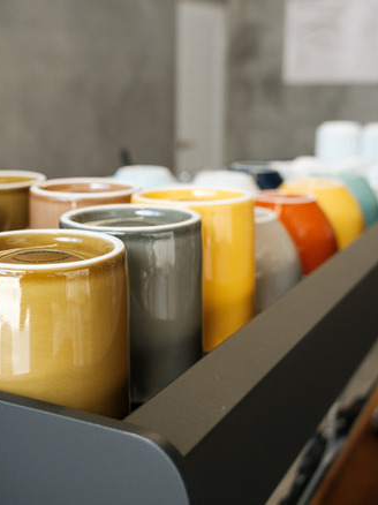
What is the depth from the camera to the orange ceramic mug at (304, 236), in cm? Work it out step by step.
Opposite edges: (263, 191), (316, 268)
Physical span across the view ≈ 11.1 cm
Span in pixels = √((316 − 263)² + (268 − 191)²) = 93 px
Focal length ≈ 670 px
Distance from the camera = focal length × physical span ÷ span in pixels = 670 × 11.1 ÷ 93 = 80.0 cm
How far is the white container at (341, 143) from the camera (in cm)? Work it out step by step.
Opposite edges: (314, 141), (360, 141)
Physical span across the view ≈ 11.1 cm
Span in pixels = 360 − 314 = 46 px
Distance from the camera = focal length × physical span ÷ span in pixels = 670 × 11.1 ÷ 46 = 161.7 cm
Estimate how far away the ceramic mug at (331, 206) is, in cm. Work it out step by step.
Opposite edges: (289, 180), (349, 244)
Physical span across the view ≈ 11.7 cm
Span in pixels = √((349 − 289)² + (244 − 180)²) = 88 px
Distance from the camera = focal length × physical span ÷ span in pixels = 670 × 11.7 ÷ 88 = 89.1 cm
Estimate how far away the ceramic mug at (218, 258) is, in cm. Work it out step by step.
Opposite edges: (136, 192), (212, 350)
Physical span across the view ≈ 15.6 cm
Span in pixels = √((212 − 136)² + (350 − 192)²) = 175 px
Distance from the camera = focal length × physical span ÷ span in pixels = 670 × 15.6 ÷ 175 = 59.7 cm
